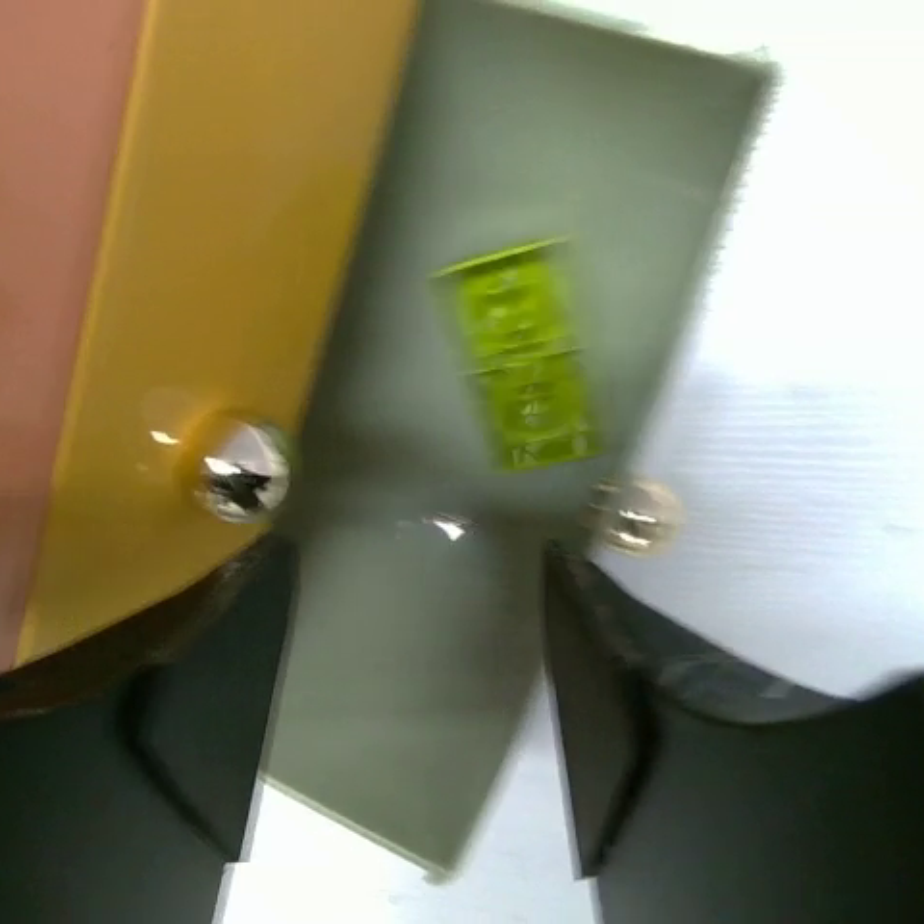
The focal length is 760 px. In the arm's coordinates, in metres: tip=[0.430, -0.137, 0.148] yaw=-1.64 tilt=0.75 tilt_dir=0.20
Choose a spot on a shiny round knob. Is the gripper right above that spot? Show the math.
Shiny round knob: at (245, 462)
Where the gripper would land: (516, 458)
Offset right in the picture ≈ -0.032 m
Offset up in the picture ≈ 0.019 m
Picture right, in the arm's axes = (cos(yaw), sin(yaw)) = (cos(-1.64), sin(-1.64)) = (-0.069, -0.998)
Picture up, in the arm's axes = (-sin(yaw), cos(yaw)) = (0.998, -0.069)
Move = offset right × picture right + offset up × picture up = -0.032 × (-0.069, -0.998) + 0.019 × (0.998, -0.069) = (0.021, 0.031) m
New position = tip + move = (0.430, -0.137) + (0.021, 0.031) = (0.451, -0.106) m
Length of the move = √(0.021² + 0.031²) = 0.037 m
Lined up (within 0.02 m)? 0.037 ≥ 0.02, so no
